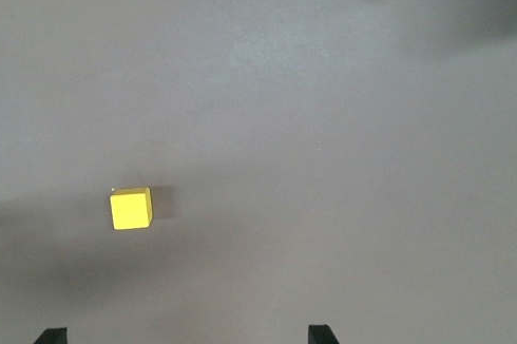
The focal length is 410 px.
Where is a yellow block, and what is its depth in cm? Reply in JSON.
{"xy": [130, 204], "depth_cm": 55.7}
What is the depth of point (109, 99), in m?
0.586
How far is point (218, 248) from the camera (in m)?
0.627
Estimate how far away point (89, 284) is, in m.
0.640
